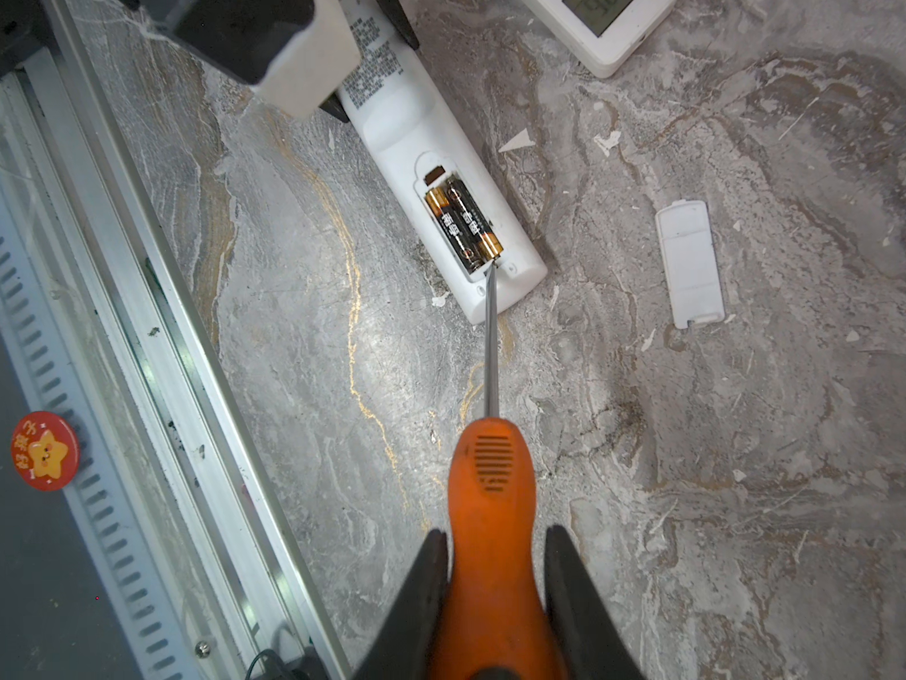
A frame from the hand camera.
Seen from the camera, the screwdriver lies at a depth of 6.5 cm.
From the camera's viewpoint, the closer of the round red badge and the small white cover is the small white cover.
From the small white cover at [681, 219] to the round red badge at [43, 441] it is 41.0 cm.
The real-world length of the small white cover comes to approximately 6.1 cm.
